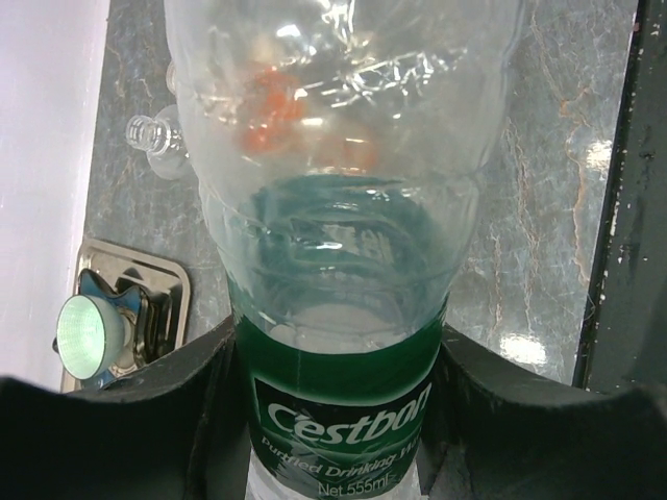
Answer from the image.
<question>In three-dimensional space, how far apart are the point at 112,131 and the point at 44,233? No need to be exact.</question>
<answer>0.19 m</answer>
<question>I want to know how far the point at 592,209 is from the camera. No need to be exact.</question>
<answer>0.32 m</answer>
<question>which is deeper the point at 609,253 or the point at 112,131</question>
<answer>the point at 112,131</answer>
